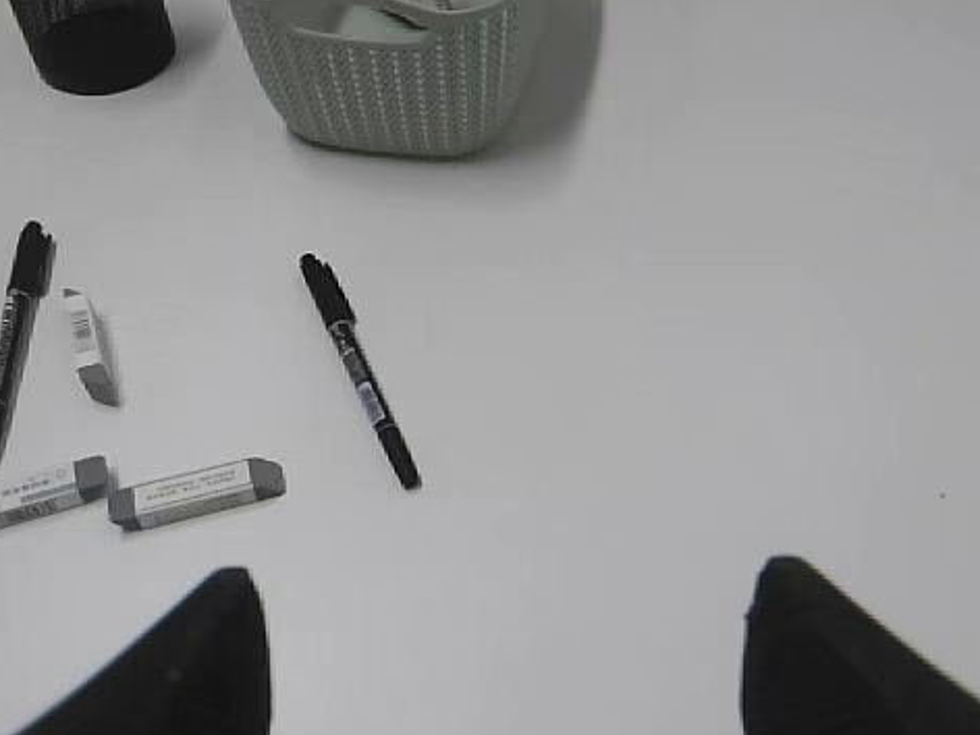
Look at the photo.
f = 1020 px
The gap between the jaw tips and the black pen at [333, 304] is about 354mm.
The axial distance from the jaws to the eraser at [194, 495] is 250mm.
Relative to my fingers, the eraser at [194, 495] is on my left.
